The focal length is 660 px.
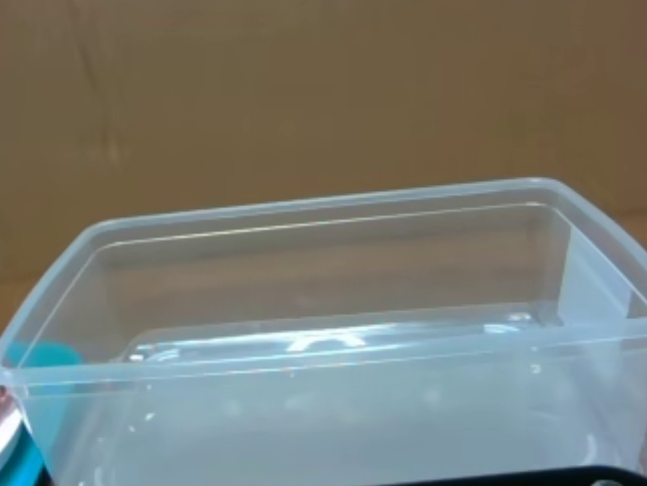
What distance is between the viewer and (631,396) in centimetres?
29.6

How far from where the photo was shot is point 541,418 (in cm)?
30.2

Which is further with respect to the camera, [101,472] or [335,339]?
[335,339]

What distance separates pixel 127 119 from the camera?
571 millimetres

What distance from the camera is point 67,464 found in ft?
1.002

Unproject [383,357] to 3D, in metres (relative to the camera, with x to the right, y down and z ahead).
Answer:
(0.024, 0.048, 0.271)

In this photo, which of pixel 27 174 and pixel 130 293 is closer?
pixel 130 293

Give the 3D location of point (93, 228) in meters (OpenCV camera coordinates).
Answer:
(-0.153, -0.009, 0.425)

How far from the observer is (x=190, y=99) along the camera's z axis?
56.7cm

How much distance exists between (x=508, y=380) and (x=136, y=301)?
0.272m

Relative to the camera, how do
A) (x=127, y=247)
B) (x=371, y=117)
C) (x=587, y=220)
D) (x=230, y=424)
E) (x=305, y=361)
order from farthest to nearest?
(x=371, y=117) → (x=127, y=247) → (x=587, y=220) → (x=230, y=424) → (x=305, y=361)

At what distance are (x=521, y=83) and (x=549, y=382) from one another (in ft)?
1.168

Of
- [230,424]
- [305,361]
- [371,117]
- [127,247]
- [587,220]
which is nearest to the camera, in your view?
[305,361]

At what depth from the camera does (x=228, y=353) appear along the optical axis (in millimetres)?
452

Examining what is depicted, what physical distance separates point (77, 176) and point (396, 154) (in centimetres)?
29.1

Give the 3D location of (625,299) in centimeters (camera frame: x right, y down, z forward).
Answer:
(14.8, 2.8, 33.5)

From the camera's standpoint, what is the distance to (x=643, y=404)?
0.985 feet

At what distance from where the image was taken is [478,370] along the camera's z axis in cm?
27.9

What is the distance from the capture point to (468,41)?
1.840 ft

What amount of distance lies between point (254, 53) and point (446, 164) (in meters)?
0.196

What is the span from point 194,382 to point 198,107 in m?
0.349

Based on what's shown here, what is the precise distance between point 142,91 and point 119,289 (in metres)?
0.202

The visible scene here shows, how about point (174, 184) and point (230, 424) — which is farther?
point (174, 184)
